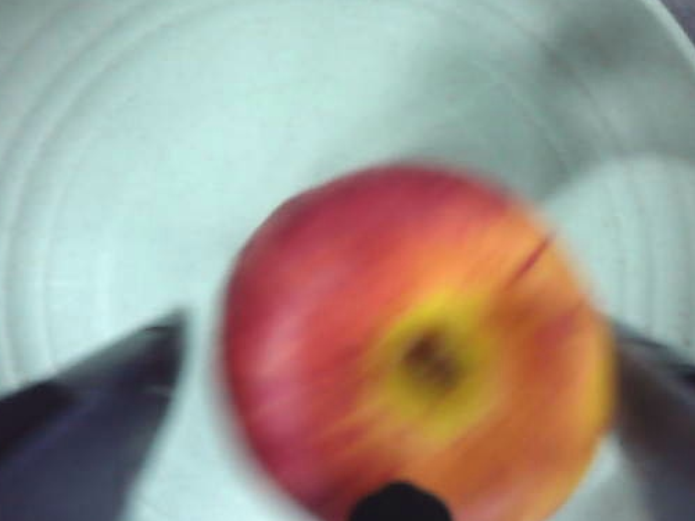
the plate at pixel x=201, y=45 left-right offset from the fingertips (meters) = left by 0.046
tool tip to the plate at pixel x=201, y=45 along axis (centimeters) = 4.3
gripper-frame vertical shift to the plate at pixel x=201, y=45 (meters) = up by 0.053
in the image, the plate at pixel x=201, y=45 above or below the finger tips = above
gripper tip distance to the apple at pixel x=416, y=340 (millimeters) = 42
